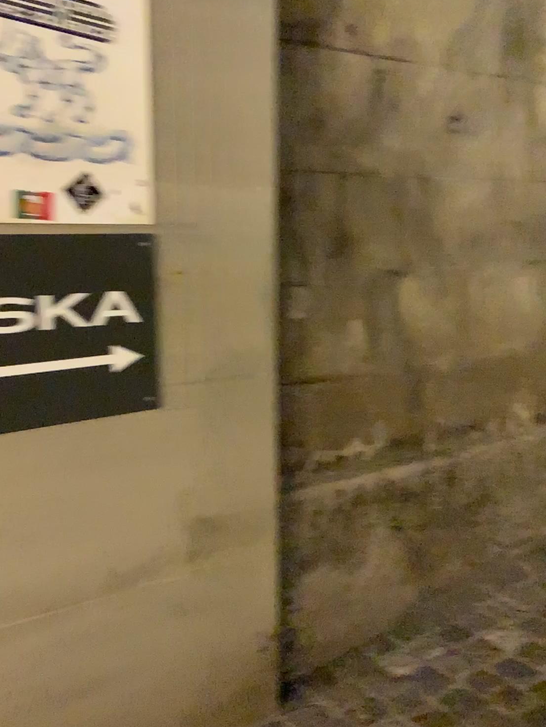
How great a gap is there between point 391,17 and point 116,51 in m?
0.94

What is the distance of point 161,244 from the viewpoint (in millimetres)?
1758

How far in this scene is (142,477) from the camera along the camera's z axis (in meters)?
1.82

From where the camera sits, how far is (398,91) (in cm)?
226

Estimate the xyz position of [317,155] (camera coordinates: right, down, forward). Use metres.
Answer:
(0.12, -0.57, 2.12)

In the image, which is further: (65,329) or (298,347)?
(298,347)

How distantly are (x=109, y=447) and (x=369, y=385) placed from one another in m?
0.88

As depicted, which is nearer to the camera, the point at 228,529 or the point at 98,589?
the point at 98,589

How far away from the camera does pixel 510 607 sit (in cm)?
251

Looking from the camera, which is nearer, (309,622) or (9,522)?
(9,522)

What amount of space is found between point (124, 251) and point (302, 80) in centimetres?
74

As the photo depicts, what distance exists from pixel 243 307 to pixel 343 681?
1.10m

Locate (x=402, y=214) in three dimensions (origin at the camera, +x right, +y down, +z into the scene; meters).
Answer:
(0.39, -0.45, 2.33)

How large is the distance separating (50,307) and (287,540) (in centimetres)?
100

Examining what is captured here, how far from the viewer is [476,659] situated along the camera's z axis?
7.49ft

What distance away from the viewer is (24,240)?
5.14 feet

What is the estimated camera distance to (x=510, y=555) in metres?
2.77

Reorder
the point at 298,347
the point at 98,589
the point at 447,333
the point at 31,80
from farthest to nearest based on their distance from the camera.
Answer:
the point at 447,333, the point at 298,347, the point at 98,589, the point at 31,80

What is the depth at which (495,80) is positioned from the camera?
97.9 inches

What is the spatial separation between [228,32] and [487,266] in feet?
4.02

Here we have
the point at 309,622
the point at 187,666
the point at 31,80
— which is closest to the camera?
the point at 31,80

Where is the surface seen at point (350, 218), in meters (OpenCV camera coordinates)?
(0.22, -0.41, 2.22)

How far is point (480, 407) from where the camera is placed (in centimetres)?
265
